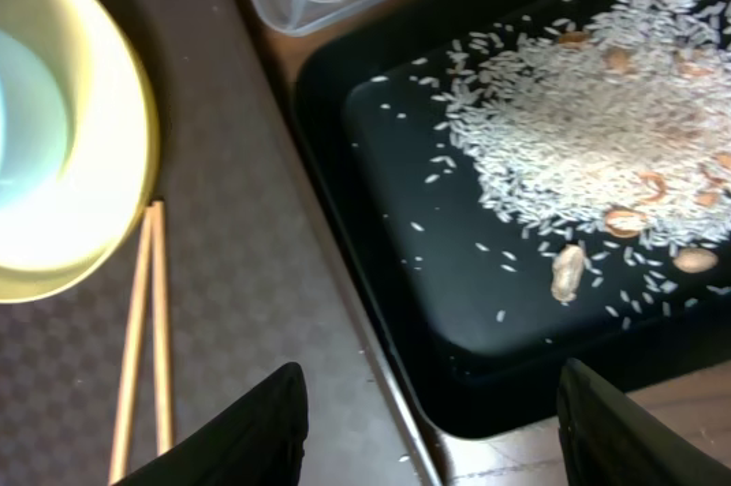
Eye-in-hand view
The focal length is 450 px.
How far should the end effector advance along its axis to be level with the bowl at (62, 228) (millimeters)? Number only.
159
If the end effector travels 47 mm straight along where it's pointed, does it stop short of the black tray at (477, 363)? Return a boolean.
true
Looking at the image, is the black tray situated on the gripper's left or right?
right
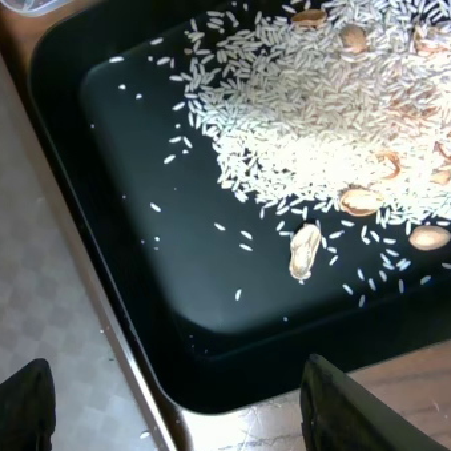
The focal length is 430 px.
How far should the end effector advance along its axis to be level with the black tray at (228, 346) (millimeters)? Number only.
115
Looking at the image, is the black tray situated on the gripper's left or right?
right
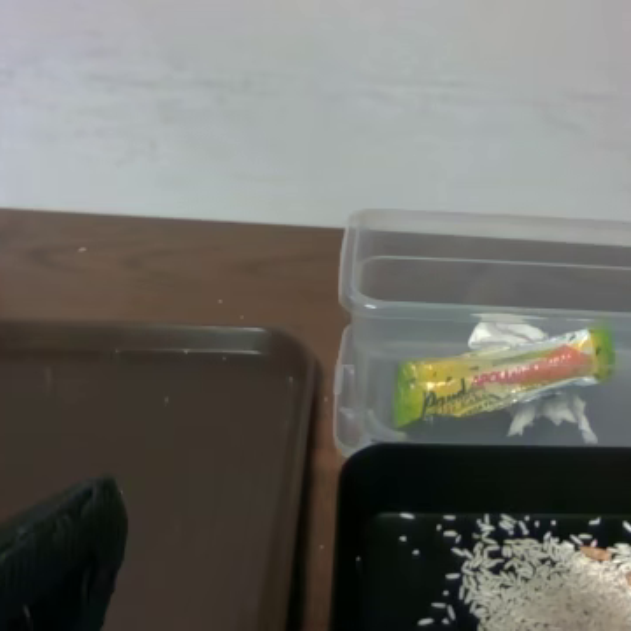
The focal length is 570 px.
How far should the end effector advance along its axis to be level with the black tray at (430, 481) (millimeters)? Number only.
157
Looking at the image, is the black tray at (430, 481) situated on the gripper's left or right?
right
